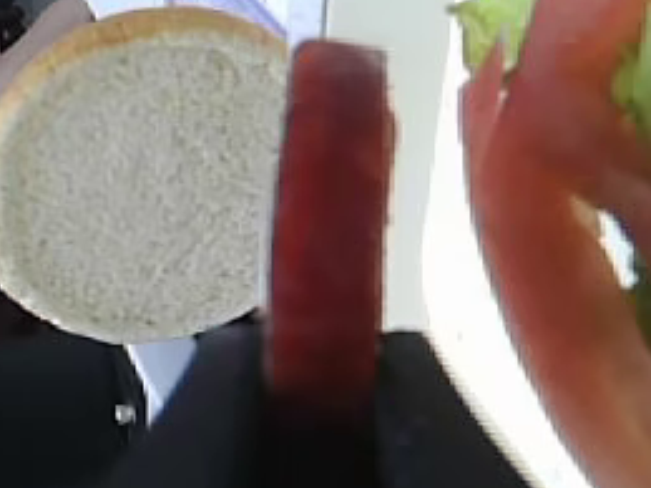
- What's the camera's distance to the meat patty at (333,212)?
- 3.9 inches.
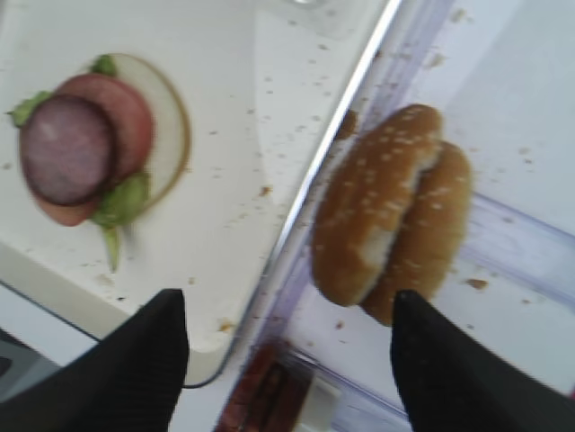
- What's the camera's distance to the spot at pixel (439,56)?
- 8.9 inches.
